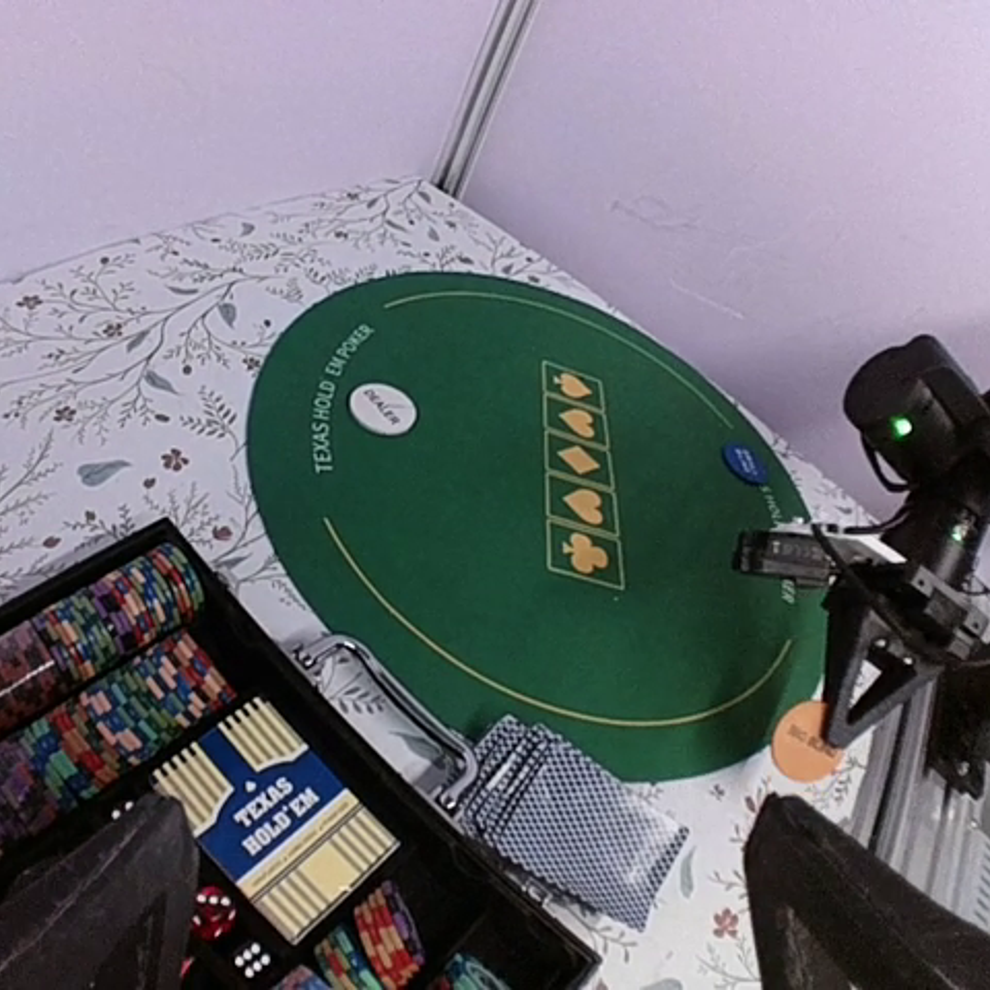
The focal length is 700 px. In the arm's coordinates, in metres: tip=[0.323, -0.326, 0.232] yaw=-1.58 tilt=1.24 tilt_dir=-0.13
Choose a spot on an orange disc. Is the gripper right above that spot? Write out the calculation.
Orange disc: pixel (801, 753)
Going straight down, the gripper lands at: (295, 956)
Gap right in the picture ~ 0.260 m
Gap up in the picture ~ 0.107 m
Picture right, in the arm's axes = (cos(yaw), sin(yaw)) = (cos(-1.58), sin(-1.58)) = (-0.009, -1.000)
Picture up, in the arm's axes = (-sin(yaw), cos(yaw)) = (1.000, -0.009)
Move = gap right * picture right + gap up * picture up = 0.260 * (-0.009, -1.000) + 0.107 * (1.000, -0.009) = (0.105, -0.261) m
Goal = tip + move = (0.323, -0.326) + (0.105, -0.261) = (0.428, -0.587) m
Distance to move = sqrt(0.105**2 + (-0.261)**2) = 0.281 m
Lined up (within 0.02 m)? 0.281 >= 0.02, so no
